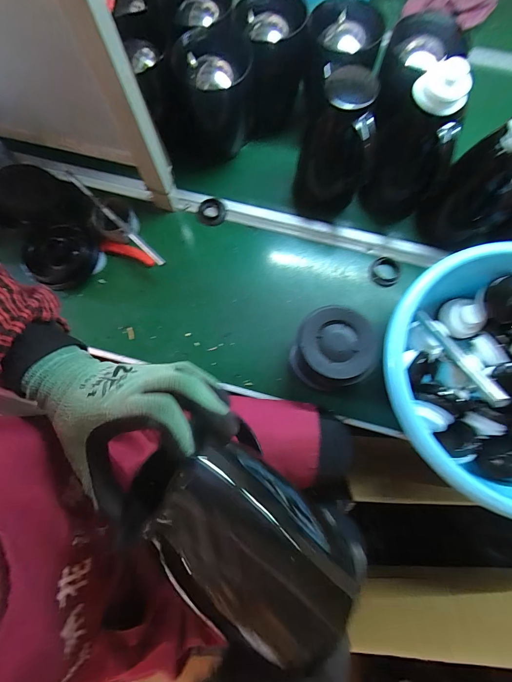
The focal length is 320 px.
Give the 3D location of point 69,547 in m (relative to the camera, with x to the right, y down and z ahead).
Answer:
(-0.146, 0.162, 0.249)

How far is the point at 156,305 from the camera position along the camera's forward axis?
0.616 metres

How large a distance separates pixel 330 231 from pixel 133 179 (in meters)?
0.434

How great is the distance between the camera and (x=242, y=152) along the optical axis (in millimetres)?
700

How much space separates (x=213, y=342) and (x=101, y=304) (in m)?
0.230

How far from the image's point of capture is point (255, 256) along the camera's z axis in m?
0.640

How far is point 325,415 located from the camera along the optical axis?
1.623 feet

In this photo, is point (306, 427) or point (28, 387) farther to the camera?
point (306, 427)

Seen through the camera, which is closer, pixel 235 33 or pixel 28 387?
pixel 28 387

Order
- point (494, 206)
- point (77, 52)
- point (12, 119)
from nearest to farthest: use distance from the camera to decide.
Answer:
point (77, 52) < point (494, 206) < point (12, 119)

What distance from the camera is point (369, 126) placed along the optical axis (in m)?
0.500

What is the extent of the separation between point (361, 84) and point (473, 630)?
2.663ft

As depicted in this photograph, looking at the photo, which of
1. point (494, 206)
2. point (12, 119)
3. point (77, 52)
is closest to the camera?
point (77, 52)

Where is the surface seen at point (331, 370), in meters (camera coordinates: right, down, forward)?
(0.111, 0.044, 0.467)

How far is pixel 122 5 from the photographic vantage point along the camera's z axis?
59.3 centimetres

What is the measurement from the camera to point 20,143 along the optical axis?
0.672m

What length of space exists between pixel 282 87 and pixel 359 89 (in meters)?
0.175

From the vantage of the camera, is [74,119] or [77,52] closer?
[77,52]

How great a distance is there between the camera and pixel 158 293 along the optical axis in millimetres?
620

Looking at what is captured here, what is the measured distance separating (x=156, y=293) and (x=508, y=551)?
2.679 ft

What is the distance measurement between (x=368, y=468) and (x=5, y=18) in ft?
2.987

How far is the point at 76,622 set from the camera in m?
0.252

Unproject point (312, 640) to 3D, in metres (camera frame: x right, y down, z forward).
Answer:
(0.046, 0.243, 0.258)
